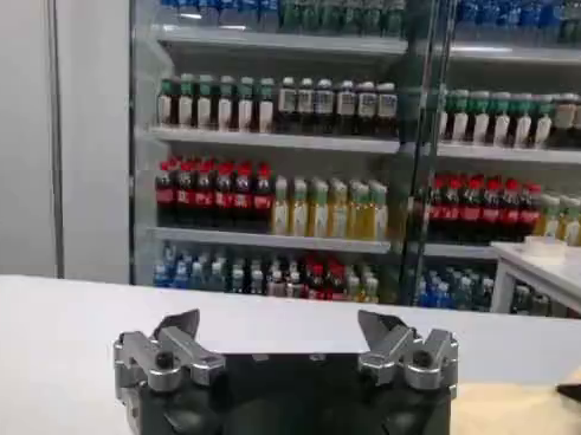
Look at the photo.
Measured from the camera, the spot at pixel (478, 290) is 1.5 m away.
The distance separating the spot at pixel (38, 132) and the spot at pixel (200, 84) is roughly 1.1 m.
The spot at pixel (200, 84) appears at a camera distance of 1.4 m.
